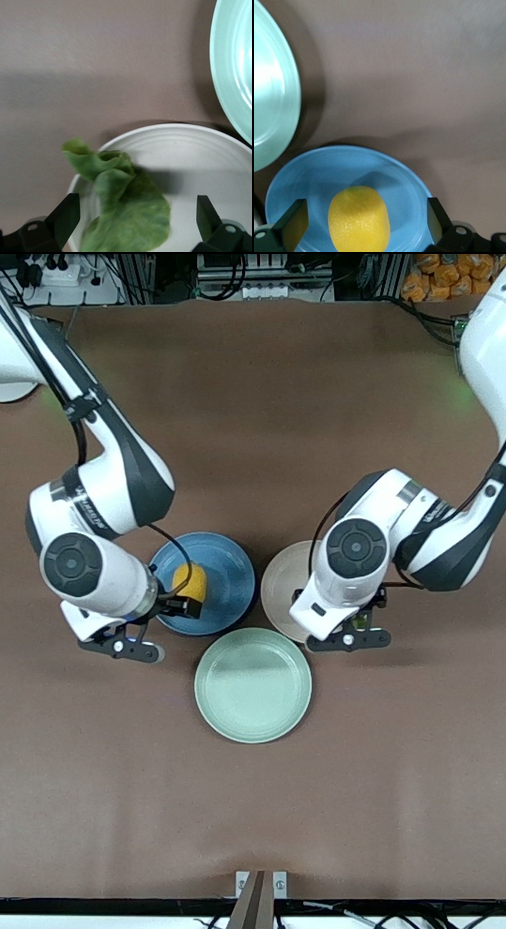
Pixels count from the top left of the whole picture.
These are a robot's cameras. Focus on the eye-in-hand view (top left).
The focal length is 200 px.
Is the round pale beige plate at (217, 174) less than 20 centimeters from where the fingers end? yes
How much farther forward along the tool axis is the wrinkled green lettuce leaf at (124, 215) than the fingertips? approximately 2.6 centimeters
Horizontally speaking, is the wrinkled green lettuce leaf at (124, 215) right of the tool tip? no
